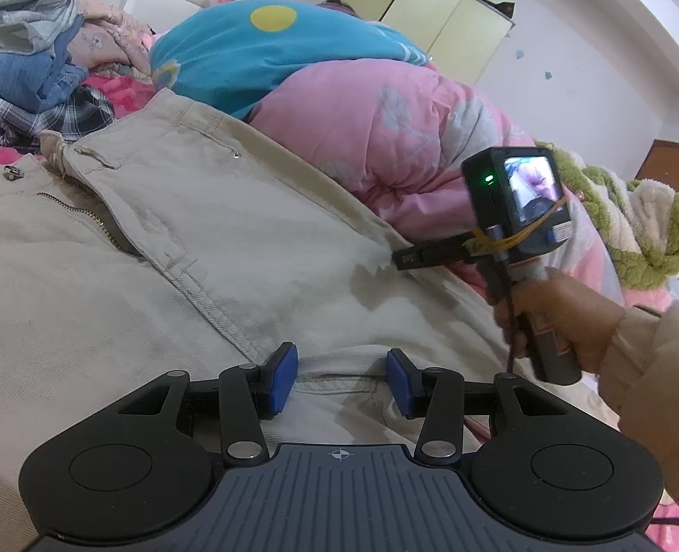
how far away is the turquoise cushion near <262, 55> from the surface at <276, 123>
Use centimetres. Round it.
The estimated distance from the turquoise cushion near <262, 55> to the surface at <276, 123> is 9 cm.
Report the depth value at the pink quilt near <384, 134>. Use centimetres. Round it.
The range from the camera to the pink quilt near <384, 134> is 31 cm.
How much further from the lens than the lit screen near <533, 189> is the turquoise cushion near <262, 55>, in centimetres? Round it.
The distance from the camera to the turquoise cushion near <262, 55> exceeds that to the lit screen near <533, 189> by 10 cm.
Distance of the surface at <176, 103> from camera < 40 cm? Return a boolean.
True
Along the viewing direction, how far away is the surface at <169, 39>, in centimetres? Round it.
Seen from the camera, the surface at <169, 39> lies at a depth of 32 cm.
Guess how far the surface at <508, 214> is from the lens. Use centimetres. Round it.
Relative to the camera, the surface at <508, 214> sits at a depth of 18 cm.
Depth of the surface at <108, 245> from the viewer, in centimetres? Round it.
The surface at <108, 245> appears at a camera distance of 13 cm.
